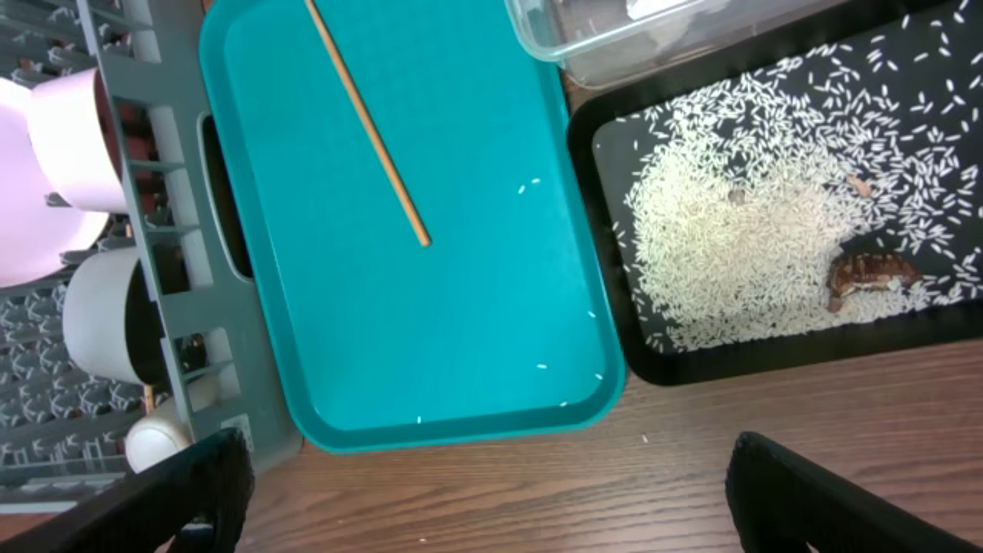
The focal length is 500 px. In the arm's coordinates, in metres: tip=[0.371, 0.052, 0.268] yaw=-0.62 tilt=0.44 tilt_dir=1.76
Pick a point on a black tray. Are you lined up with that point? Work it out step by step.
Black tray: at (940, 324)
Going straight down, the gripper lands at: (614, 280)
Offset right in the image ≈ 0.181 m
Offset up in the image ≈ -0.016 m
Image right, in the arm's axes = (cos(yaw), sin(yaw)) = (cos(-0.62), sin(-0.62)) = (0.814, -0.581)
Image up, in the arm's axes = (-sin(yaw), cos(yaw)) = (0.581, 0.814)
Move = offset right × image right + offset up × image up = 0.181 × (0.814, -0.581) + (-0.016) × (0.581, 0.814) = (0.138, -0.118) m
Target = tip + move = (0.371, 0.052) + (0.138, -0.118) = (0.509, -0.066) m
Length of the move = √(0.138² + (-0.118)²) = 0.182 m
Lined up (within 0.02 m)? 0.182 ≥ 0.02, so no
